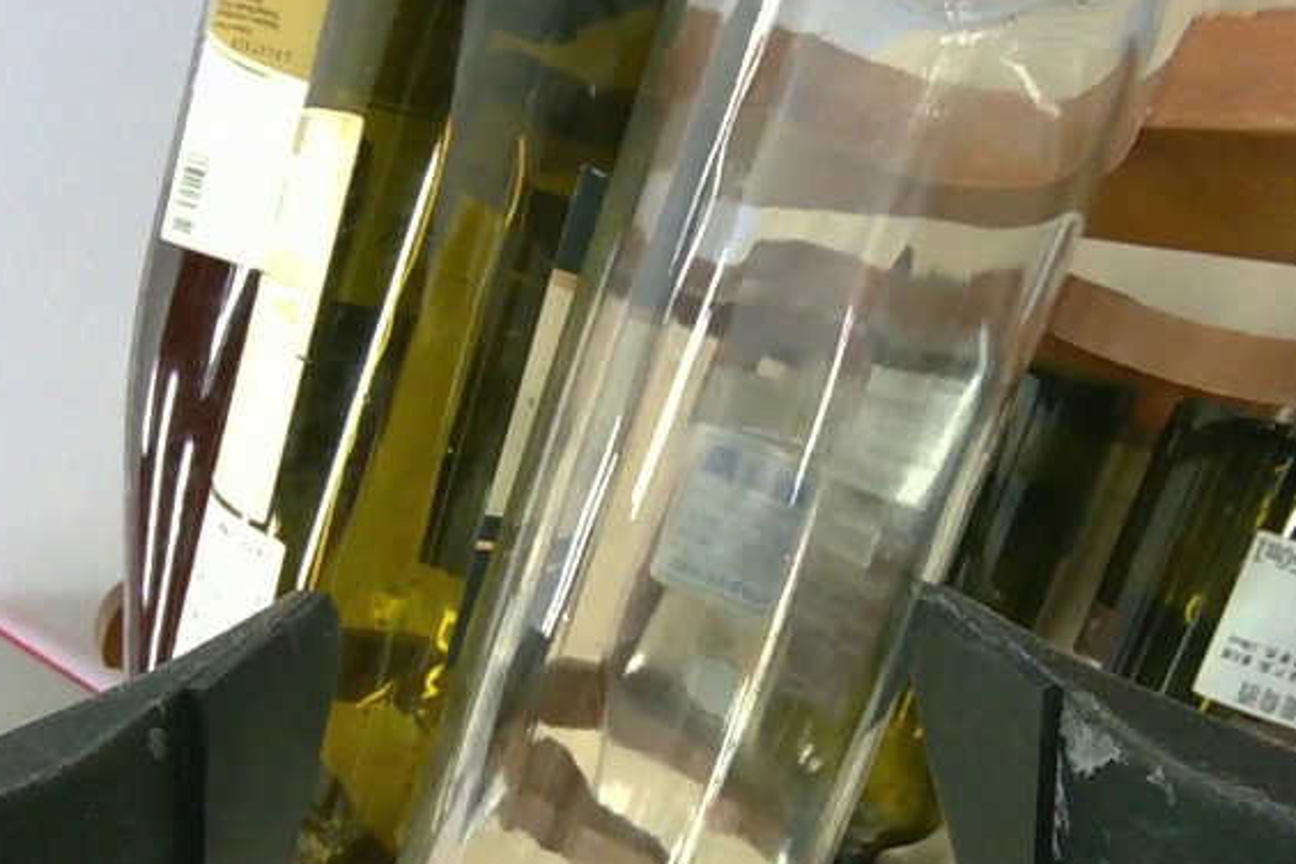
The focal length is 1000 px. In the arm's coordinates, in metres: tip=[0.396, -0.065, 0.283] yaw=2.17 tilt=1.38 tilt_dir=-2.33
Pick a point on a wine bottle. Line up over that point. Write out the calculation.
Wine bottle: at (1267, 582)
Going straight down, the gripper lands at: (621, 607)
Offset right in the image ≈ 0.037 m
Offset up in the image ≈ 0.035 m
Image right, in the arm's axes = (cos(yaw), sin(yaw)) = (cos(2.17), sin(2.17)) = (-0.564, 0.826)
Image up, in the arm's axes = (-sin(yaw), cos(yaw)) = (-0.826, -0.564)
Move = offset right × image right + offset up × image up = 0.037 × (-0.564, 0.826) + 0.035 × (-0.826, -0.564) = (-0.050, 0.011) m
Target = tip + move = (0.396, -0.065) + (-0.050, 0.011) = (0.346, -0.054) m
Distance to move = √((-0.050)² + 0.011²) = 0.051 m
Lined up already (within 0.02 m)? 0.051 ≥ 0.02, so no
